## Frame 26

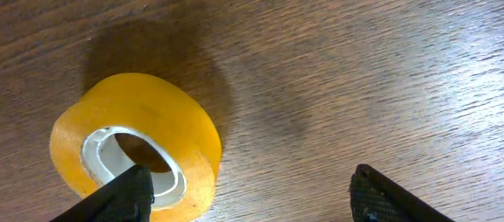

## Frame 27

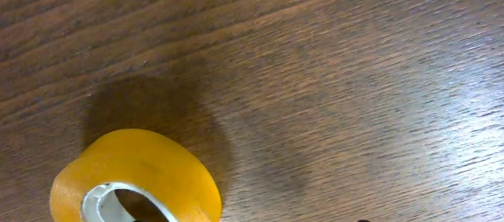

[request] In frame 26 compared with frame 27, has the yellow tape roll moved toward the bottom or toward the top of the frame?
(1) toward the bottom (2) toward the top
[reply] (2) toward the top
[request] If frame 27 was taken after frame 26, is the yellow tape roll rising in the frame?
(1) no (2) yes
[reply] (1) no
